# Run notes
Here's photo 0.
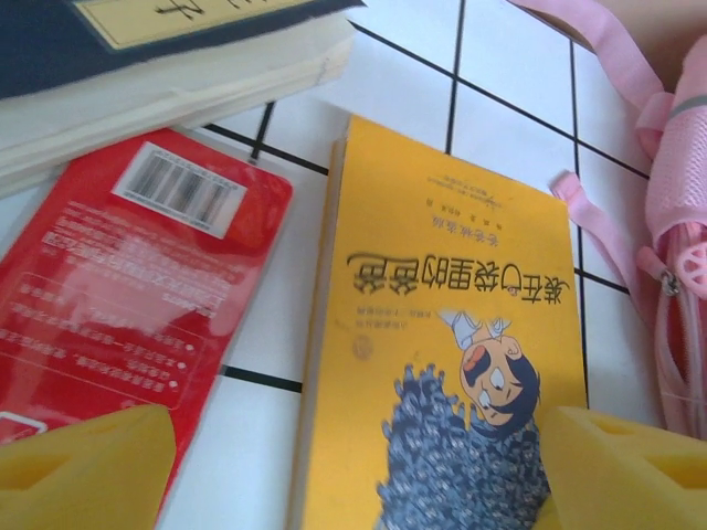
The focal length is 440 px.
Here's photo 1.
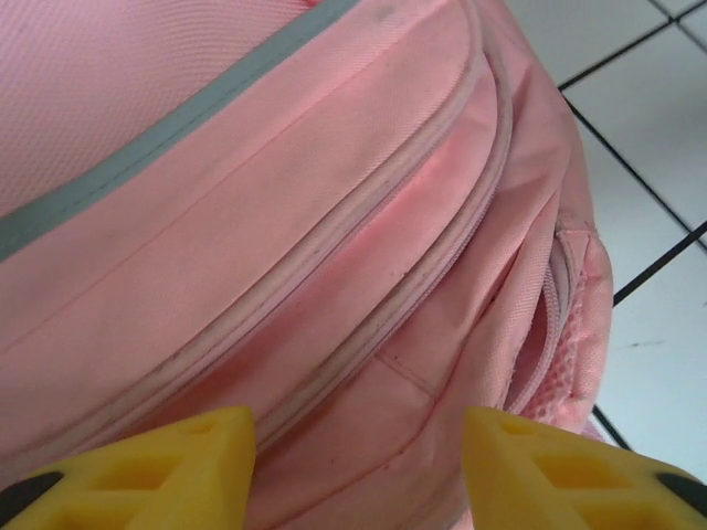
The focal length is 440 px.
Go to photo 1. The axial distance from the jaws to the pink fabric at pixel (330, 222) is 4.4 cm.
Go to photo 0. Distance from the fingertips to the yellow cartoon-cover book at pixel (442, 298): 10.9 cm.
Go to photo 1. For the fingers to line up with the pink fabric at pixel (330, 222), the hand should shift 0.7 cm to the left.
